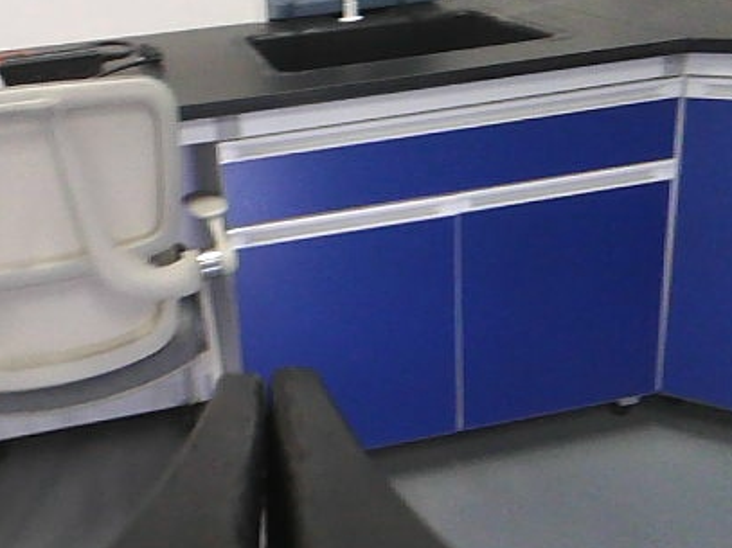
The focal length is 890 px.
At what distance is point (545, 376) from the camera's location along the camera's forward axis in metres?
1.686

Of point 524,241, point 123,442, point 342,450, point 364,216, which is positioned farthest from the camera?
point 123,442

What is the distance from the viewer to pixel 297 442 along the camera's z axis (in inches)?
3.83

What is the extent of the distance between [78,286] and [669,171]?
1000 millimetres

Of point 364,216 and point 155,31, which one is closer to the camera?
point 364,216

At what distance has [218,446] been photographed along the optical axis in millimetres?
95

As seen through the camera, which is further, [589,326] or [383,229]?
[589,326]

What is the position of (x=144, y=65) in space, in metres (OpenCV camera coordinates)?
(-0.392, -0.372, 1.539)

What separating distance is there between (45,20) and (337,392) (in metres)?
1.015

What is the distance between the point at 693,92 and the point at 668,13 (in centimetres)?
23.5

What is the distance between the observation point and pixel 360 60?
1.756 metres

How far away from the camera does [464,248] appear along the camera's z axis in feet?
4.994

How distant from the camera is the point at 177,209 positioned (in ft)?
3.894

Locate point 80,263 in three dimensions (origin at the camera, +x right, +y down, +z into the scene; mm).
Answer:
(-370, -13, 1130)

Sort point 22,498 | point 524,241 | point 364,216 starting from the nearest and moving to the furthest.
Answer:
point 364,216
point 524,241
point 22,498

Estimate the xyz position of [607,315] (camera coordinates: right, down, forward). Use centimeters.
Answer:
(42.5, 7.1, 166.4)

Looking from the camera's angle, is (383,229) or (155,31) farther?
(155,31)

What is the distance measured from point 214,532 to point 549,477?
5.452ft

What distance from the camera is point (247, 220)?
1.386 metres

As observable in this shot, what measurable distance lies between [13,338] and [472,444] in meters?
0.921

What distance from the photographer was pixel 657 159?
5.106 feet

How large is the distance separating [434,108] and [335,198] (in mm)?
209

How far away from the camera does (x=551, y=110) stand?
1.461m
